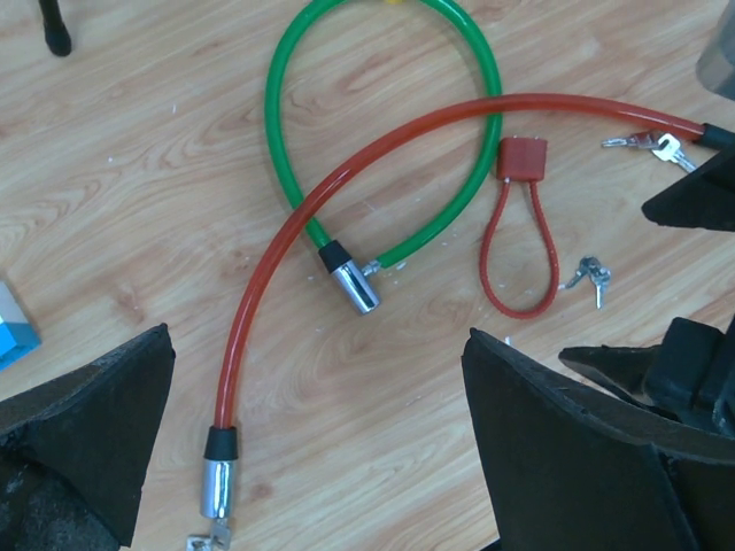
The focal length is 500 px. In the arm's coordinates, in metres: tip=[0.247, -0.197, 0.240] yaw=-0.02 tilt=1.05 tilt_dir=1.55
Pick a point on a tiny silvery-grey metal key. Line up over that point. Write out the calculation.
Tiny silvery-grey metal key: at (589, 266)
Going straight down, the gripper lands at: (321, 350)
Error right in the picture ≈ 0.207 m
Error up in the picture ≈ 0.065 m
Picture right, in the arm's axes = (cos(yaw), sin(yaw)) = (cos(-0.02), sin(-0.02)) = (1.000, -0.020)
Picture up, in the arm's axes = (-sin(yaw), cos(yaw)) = (0.020, 1.000)
Move = error right * picture right + error up * picture up = 0.207 * (1.000, -0.020) + 0.065 * (0.020, 1.000) = (0.208, 0.061) m
Goal = tip + move = (0.247, -0.197) + (0.208, 0.061) = (0.455, -0.136) m
Length of the move = sqrt(0.208^2 + 0.061^2) = 0.217 m
Lined up before the move (within 0.02 m)? 0.217 >= 0.02, so no
